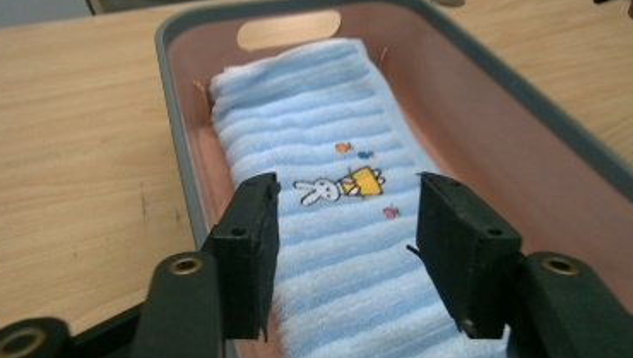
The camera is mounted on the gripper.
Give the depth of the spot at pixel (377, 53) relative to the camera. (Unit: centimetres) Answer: Close to 31.7 centimetres.
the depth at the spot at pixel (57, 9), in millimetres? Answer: The spot at pixel (57, 9) sits about 1141 millimetres away.
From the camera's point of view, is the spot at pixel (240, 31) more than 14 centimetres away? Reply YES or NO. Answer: YES
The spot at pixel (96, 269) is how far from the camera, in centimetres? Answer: 21.8 centimetres from the camera.
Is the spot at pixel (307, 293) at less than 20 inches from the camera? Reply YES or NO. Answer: YES
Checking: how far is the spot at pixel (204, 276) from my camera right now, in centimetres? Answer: Estimated at 6.5 centimetres.
